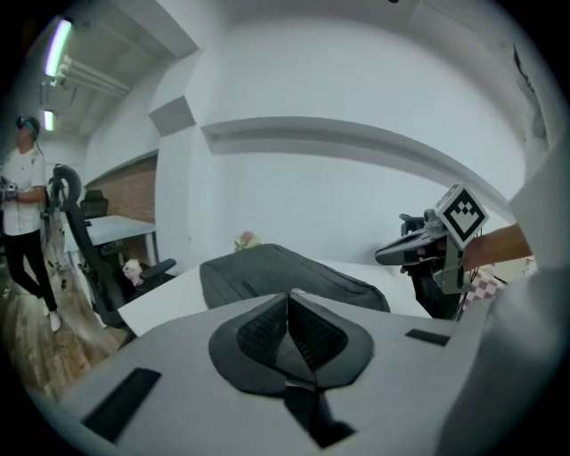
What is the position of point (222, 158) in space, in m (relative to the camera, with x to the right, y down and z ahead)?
(-0.439, -0.477, 0.815)

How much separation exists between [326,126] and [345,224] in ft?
1.908

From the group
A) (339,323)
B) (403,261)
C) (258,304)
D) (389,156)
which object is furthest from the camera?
(389,156)

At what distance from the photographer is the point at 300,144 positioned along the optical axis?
2.406ft

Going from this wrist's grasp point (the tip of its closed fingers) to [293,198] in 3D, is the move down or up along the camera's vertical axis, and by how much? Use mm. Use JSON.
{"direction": "up", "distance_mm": 234}

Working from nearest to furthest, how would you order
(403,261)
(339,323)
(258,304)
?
1. (339,323)
2. (258,304)
3. (403,261)

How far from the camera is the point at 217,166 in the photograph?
32.67 inches

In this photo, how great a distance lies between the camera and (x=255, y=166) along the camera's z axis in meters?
0.795

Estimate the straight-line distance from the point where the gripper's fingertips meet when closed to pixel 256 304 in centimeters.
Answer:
3.8

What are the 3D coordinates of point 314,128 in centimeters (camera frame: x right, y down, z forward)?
(16.6, -57.5, 66.2)

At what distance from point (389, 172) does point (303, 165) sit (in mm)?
548

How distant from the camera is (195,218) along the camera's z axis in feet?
2.530

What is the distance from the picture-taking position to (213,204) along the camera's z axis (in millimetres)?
880

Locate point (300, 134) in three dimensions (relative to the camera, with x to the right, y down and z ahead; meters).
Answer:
(0.089, -0.576, 0.720)

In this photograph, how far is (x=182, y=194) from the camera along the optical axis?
704mm

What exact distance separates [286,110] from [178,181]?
76.3cm

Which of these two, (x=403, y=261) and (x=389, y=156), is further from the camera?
(x=389, y=156)

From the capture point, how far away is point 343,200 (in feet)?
2.478

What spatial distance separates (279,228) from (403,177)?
2.885 feet

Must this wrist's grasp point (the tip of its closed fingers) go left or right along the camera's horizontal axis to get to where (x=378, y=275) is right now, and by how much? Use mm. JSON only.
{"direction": "right", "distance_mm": 400}

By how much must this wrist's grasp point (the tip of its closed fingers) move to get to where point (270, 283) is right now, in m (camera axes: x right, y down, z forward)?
(-0.046, 0.080, 0.198)

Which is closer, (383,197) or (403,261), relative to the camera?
(403,261)

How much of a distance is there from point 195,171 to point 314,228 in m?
0.825

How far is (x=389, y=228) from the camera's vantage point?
2.407ft

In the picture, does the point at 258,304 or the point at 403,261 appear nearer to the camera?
the point at 258,304

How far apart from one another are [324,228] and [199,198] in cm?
82.0

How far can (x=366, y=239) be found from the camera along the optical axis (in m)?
0.769
